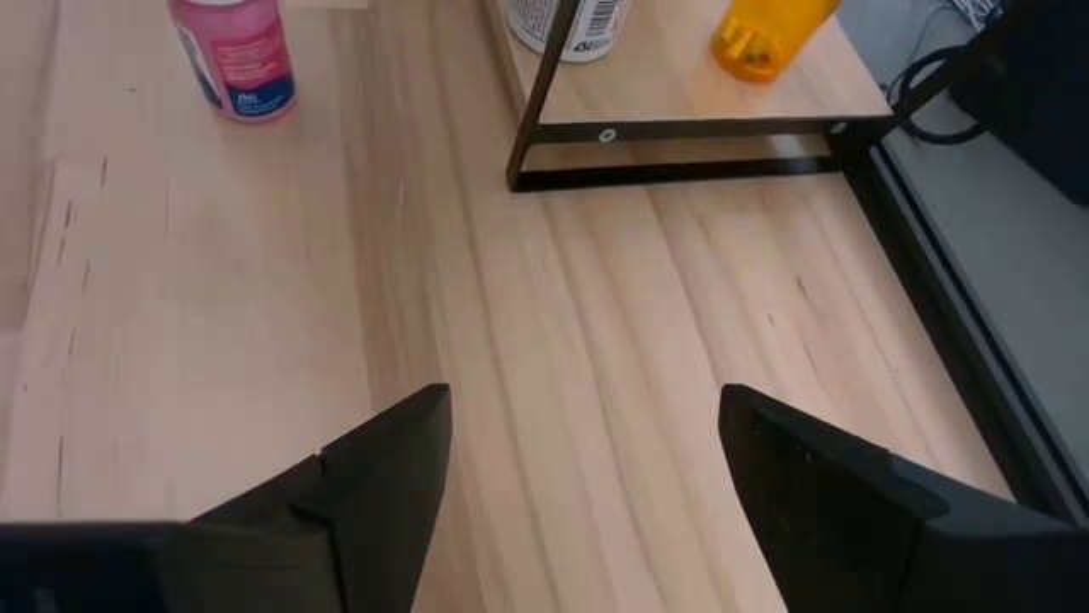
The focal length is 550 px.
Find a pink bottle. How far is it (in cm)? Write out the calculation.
Pixel: (228, 28)
Edge pixels: (192, 65), (285, 46)
Size in pixels = sqrt((285 - 192)^2 + (65 - 46)^2) = 95 px
True size ≈ 3.7 cm
Depth = focal length * true size / size in pixels = 550 * 3.7 / 95 = 21.4 cm
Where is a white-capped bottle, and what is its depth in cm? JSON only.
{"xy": [591, 41], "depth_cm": 23.3}
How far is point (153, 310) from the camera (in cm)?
20.2
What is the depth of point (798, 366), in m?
0.26
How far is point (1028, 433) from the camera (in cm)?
25.5
